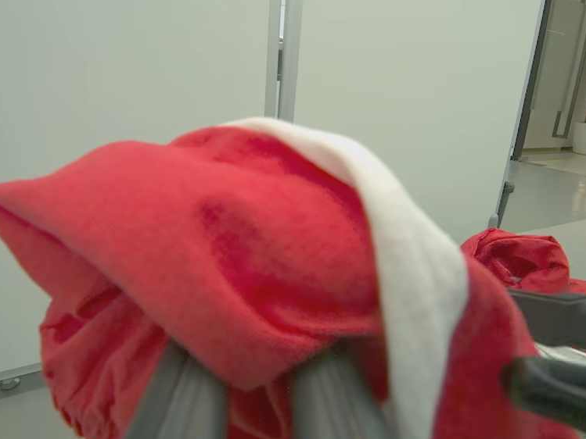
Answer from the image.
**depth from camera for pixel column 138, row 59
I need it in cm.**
approximately 68.1 centimeters

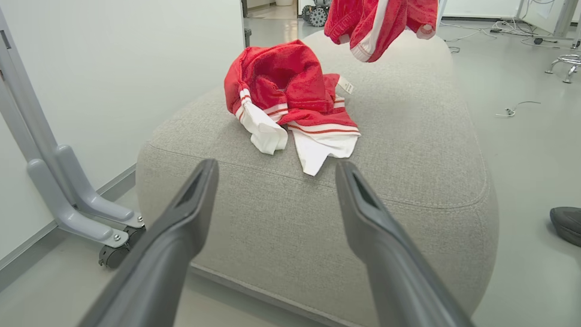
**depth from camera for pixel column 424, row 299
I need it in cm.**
approximately 6.4 centimeters

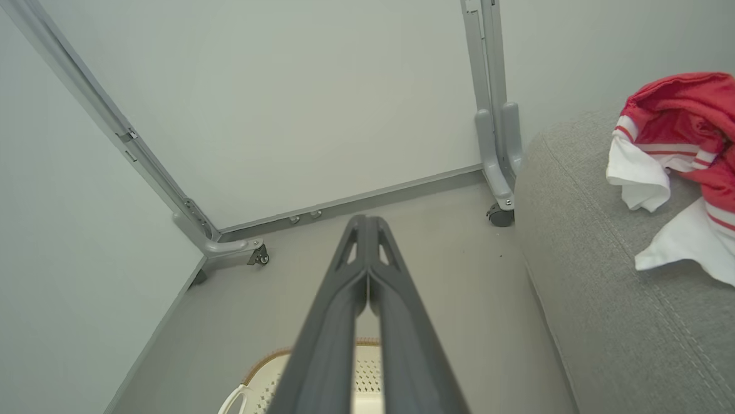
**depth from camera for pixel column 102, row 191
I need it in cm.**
approximately 71.7 centimeters

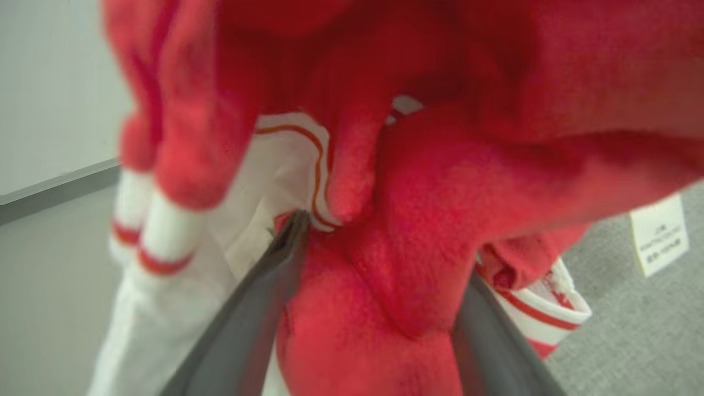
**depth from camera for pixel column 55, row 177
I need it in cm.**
approximately 52.8 centimeters

